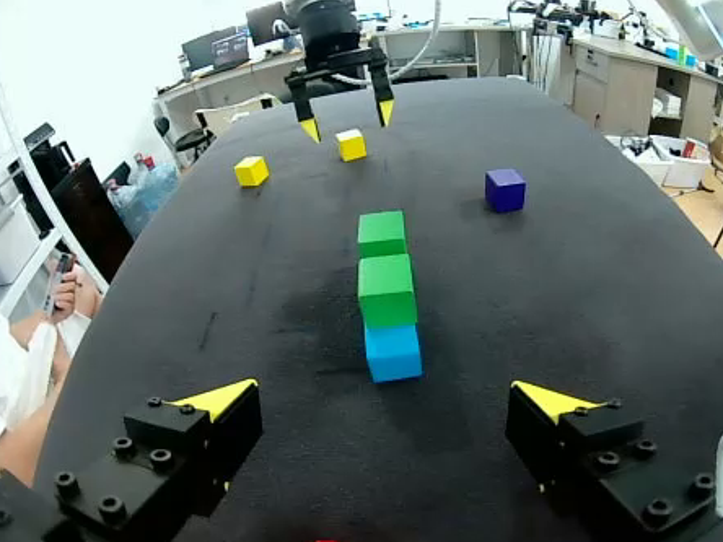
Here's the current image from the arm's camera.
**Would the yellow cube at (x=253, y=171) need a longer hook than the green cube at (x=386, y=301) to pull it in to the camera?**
yes

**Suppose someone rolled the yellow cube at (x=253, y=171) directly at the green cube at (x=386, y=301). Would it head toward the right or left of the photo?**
right

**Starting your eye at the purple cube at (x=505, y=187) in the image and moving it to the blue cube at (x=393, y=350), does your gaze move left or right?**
left

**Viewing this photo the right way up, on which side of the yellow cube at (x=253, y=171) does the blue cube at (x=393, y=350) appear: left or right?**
right

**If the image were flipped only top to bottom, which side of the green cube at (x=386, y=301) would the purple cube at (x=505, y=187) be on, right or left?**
right

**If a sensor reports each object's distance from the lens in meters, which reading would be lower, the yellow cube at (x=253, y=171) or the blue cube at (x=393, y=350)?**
the blue cube

